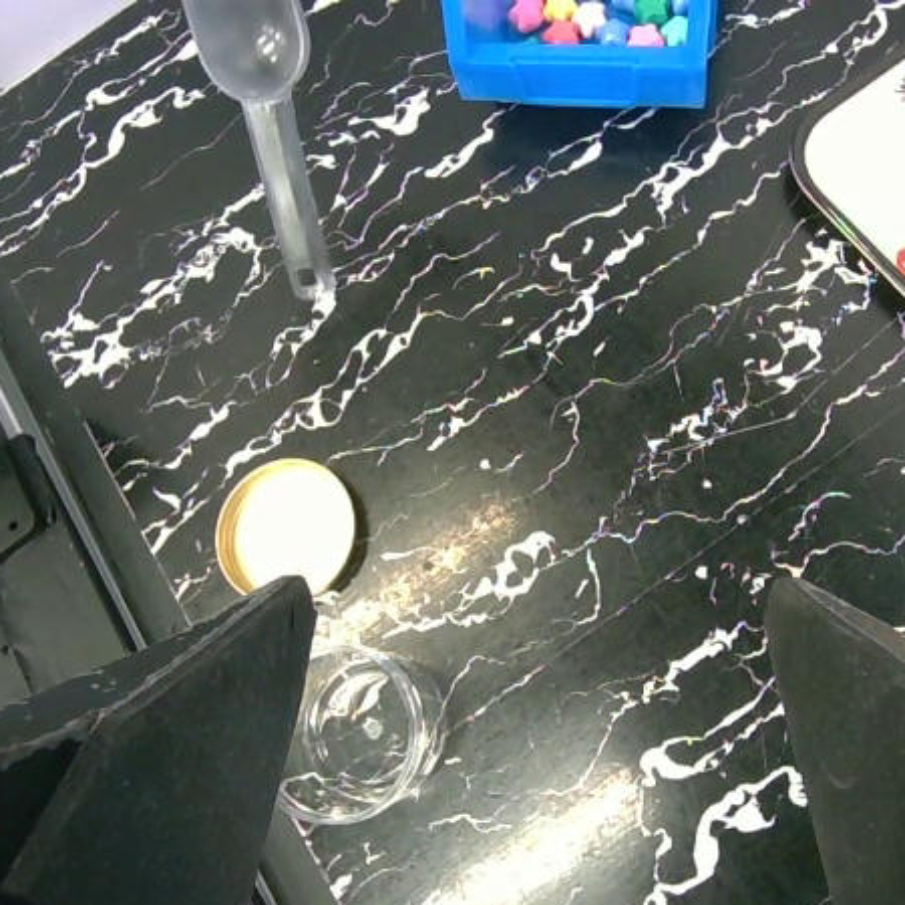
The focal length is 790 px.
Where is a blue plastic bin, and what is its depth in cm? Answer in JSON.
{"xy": [495, 69], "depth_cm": 46.7}
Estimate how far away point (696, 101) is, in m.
0.463
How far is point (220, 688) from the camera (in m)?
0.108
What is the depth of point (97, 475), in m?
0.499
